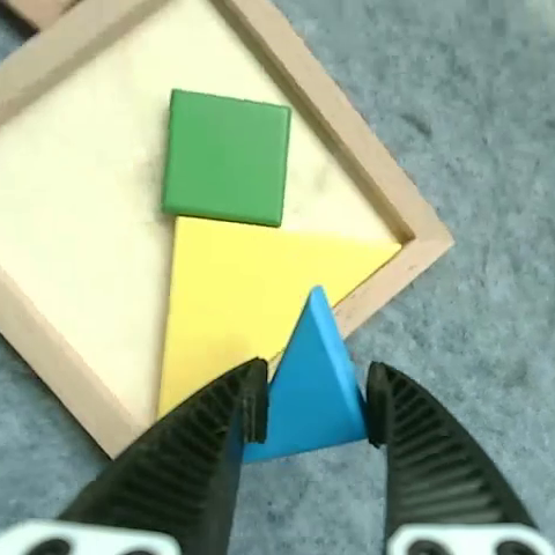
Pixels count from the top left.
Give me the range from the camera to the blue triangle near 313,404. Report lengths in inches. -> 4.7 inches
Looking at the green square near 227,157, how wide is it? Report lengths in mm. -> 35 millimetres
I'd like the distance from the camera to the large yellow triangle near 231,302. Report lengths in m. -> 0.153 metres
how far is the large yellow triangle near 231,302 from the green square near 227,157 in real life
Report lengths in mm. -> 42 millimetres
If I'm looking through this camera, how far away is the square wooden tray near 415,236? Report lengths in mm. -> 163 millimetres
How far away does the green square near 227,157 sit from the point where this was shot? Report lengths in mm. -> 152 millimetres
